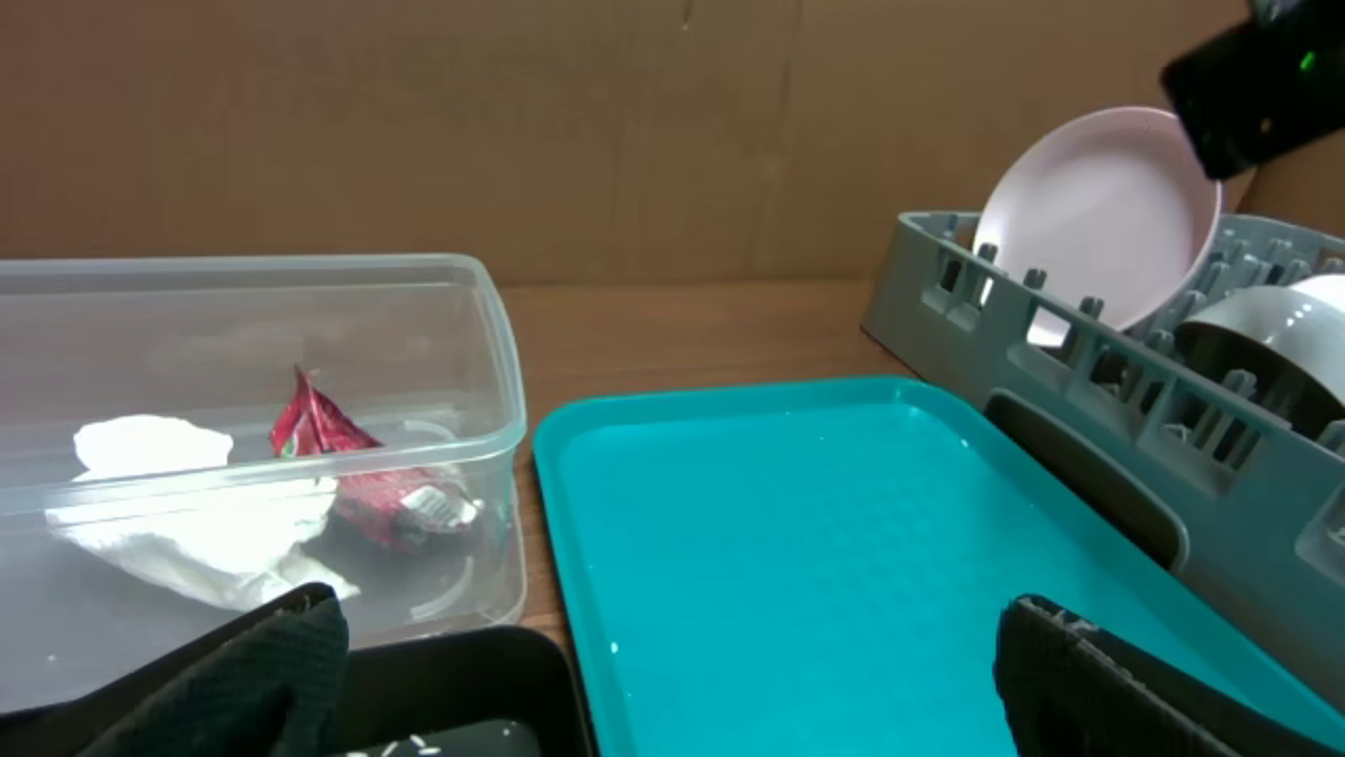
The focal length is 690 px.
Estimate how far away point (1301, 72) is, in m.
0.290
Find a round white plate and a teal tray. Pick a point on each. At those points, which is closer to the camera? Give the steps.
Round white plate: at (1100, 217), depth ≈ 52.4 cm
Teal tray: at (805, 526), depth ≈ 37.1 cm
Depths: 37.1 < 52.4
Closer: teal tray
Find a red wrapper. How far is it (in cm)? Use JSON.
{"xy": [400, 503], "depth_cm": 24.8}
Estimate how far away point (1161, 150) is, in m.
0.483
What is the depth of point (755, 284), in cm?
67.5
